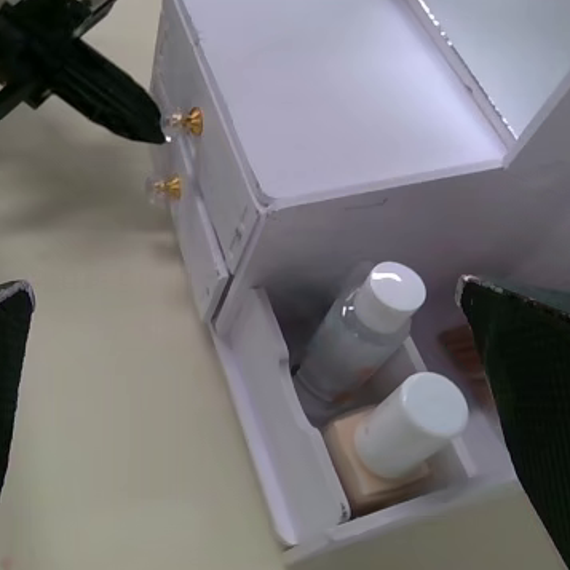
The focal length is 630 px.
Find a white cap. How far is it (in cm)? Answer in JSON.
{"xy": [412, 423], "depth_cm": 20.3}
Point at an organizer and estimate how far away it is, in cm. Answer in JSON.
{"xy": [409, 102], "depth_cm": 29.2}
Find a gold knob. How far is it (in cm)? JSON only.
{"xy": [186, 123], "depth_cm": 30.1}
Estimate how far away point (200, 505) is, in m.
0.29
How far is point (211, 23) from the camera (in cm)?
30.0
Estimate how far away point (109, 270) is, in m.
0.35
